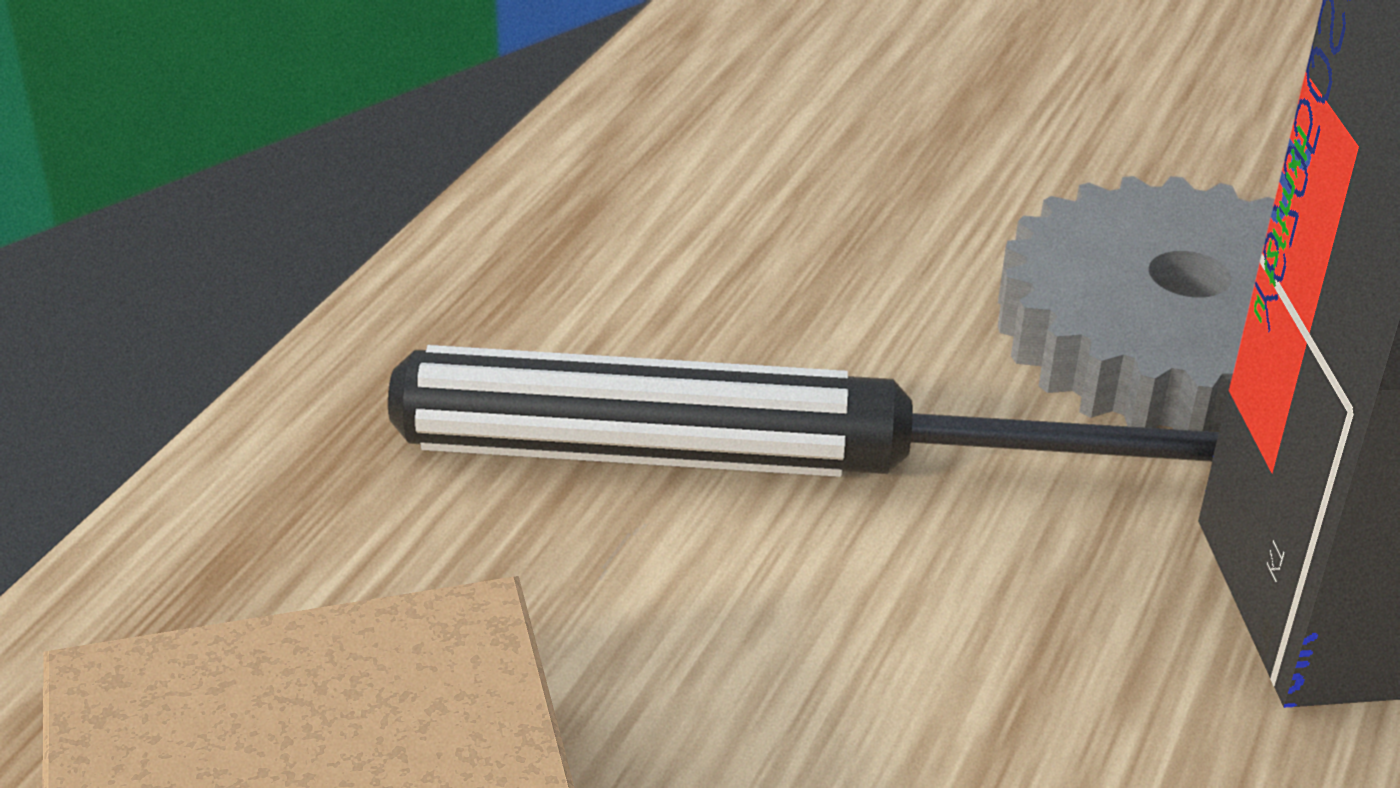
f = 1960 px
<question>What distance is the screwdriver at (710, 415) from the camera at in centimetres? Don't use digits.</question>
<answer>twenty-nine centimetres</answer>
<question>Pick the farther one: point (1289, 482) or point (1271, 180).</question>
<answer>point (1271, 180)</answer>
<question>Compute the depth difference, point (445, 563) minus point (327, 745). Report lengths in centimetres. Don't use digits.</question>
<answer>six centimetres</answer>
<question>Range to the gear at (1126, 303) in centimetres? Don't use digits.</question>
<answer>thirty-two centimetres</answer>
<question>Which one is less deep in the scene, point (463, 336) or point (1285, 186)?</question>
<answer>point (1285, 186)</answer>
